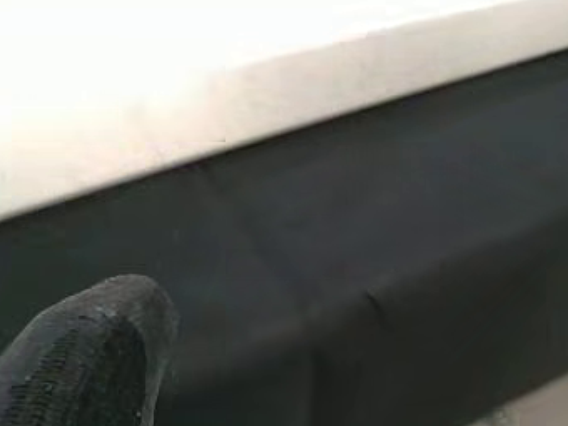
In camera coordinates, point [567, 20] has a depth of 32.0cm.
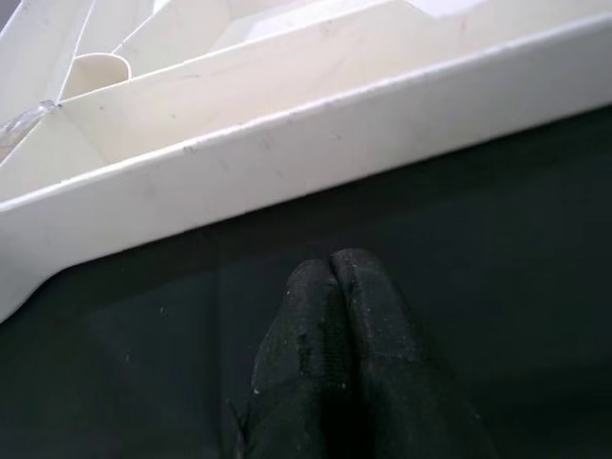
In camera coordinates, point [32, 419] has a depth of 11.4cm.
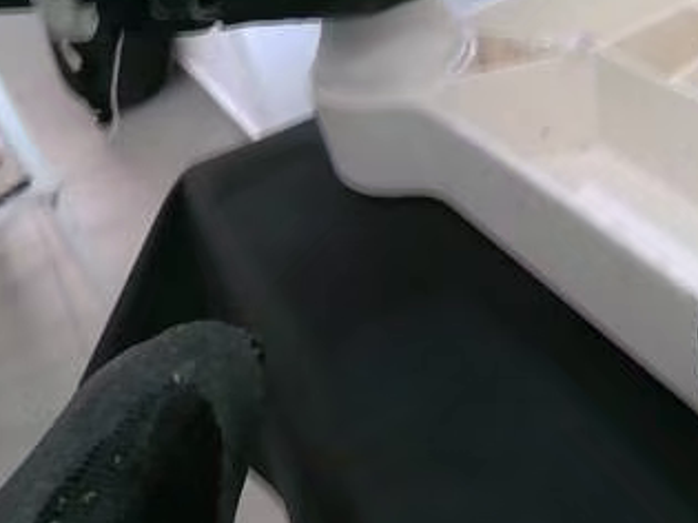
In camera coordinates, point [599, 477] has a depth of 19.6cm.
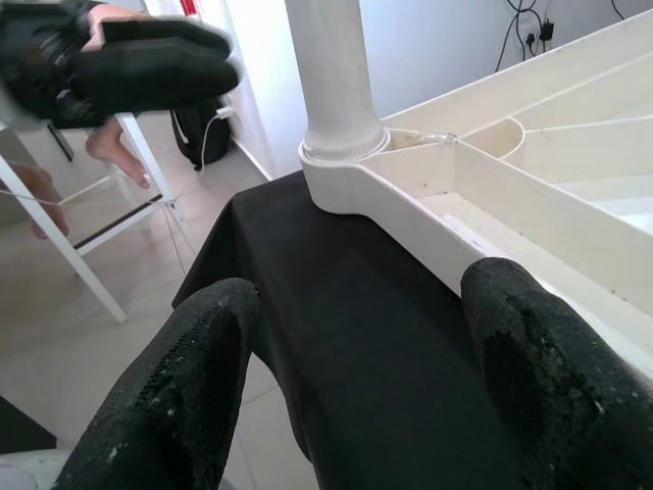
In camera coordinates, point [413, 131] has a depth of 26.6cm.
